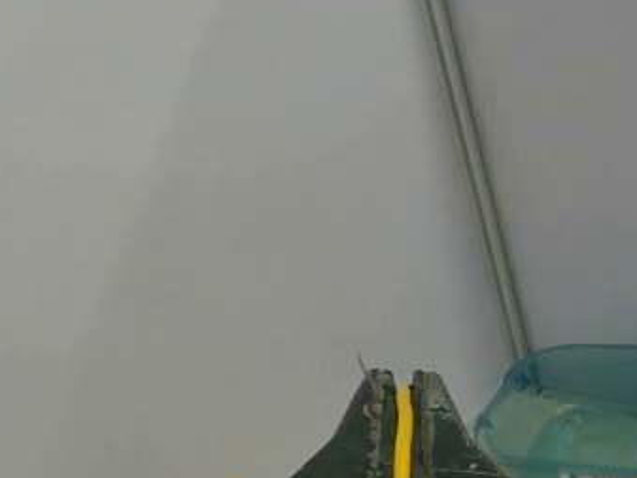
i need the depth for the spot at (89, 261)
0.766 metres.
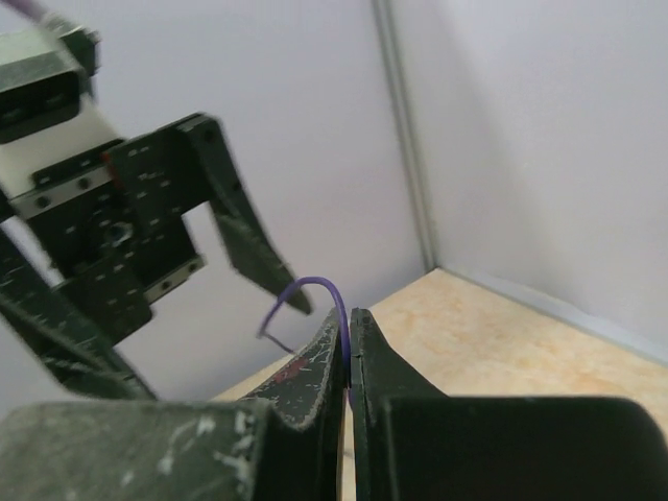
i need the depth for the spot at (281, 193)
0.820 metres.
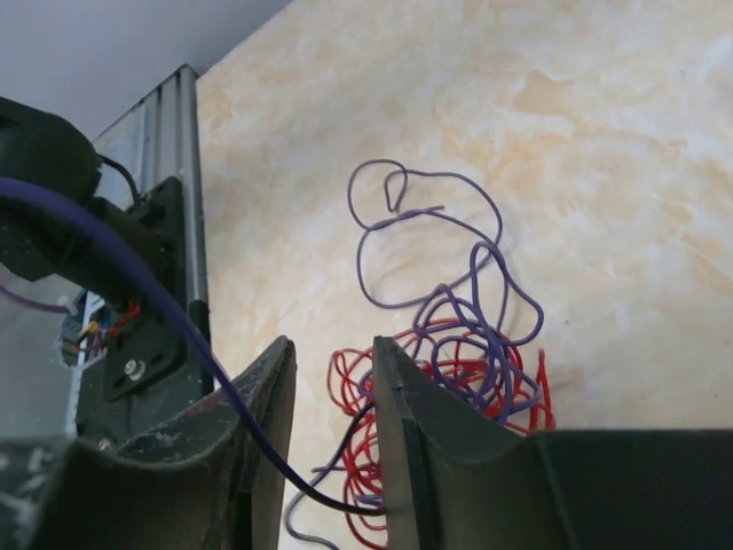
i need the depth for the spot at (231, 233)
0.363 metres.
